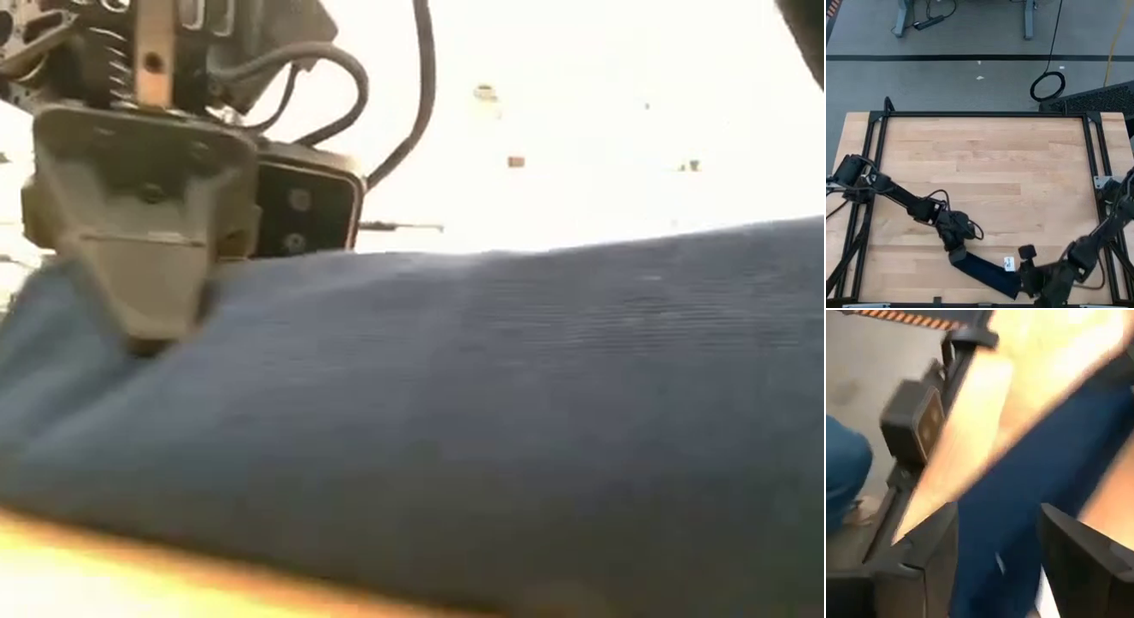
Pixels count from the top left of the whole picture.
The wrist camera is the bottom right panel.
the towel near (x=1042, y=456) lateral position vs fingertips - Right by 4 centimetres
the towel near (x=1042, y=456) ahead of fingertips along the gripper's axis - 11 centimetres
